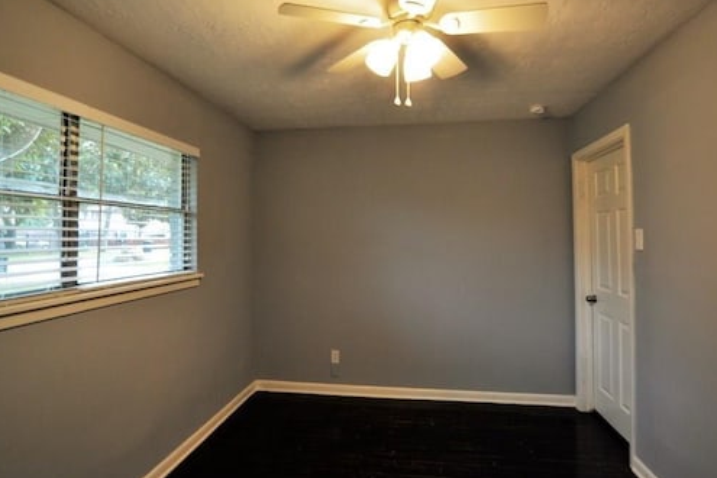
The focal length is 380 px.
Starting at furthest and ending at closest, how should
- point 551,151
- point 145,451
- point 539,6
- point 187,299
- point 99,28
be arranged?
point 551,151
point 187,299
point 145,451
point 99,28
point 539,6

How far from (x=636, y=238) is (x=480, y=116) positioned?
1.46 metres

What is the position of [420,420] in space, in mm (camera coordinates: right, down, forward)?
(469, 1369, 2899)

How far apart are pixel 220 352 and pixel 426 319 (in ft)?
5.57

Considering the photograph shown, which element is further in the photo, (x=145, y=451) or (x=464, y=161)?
(x=464, y=161)

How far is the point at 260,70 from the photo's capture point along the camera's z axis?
85.9 inches

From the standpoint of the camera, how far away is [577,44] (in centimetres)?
191

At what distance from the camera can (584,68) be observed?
7.19 feet

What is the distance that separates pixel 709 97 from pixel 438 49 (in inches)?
47.8

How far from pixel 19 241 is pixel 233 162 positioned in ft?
5.84

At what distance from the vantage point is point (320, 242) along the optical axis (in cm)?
341

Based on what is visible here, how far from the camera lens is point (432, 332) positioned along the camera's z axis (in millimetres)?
3285

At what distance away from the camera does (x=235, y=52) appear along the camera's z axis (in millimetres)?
1972

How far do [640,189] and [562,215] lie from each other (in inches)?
38.9

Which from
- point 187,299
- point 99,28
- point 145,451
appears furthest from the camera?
point 187,299

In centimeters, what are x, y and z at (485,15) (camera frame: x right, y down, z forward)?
(44, -78, 129)

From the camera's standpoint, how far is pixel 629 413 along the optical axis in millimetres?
2533

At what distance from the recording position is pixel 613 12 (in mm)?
1633

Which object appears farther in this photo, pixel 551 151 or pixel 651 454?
pixel 551 151

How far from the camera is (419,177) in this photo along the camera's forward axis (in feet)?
10.8

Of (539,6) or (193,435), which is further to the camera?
(193,435)

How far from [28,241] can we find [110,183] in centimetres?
50

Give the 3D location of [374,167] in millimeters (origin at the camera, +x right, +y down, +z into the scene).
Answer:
(140, -644, 3338)
